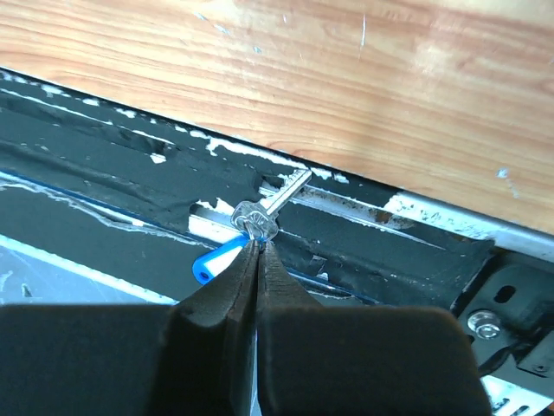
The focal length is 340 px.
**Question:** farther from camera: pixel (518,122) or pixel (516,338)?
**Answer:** pixel (516,338)

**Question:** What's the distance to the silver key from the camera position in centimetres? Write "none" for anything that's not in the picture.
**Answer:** 16.4 centimeters

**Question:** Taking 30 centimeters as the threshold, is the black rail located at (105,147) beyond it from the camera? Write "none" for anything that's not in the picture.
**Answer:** no

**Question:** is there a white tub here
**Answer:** no

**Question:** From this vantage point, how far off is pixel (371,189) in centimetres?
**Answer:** 15.2 centimeters

